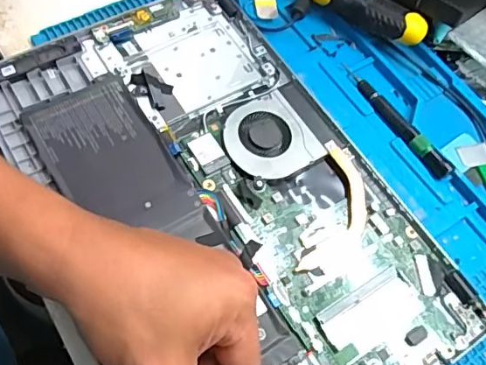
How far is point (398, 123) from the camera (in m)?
0.42
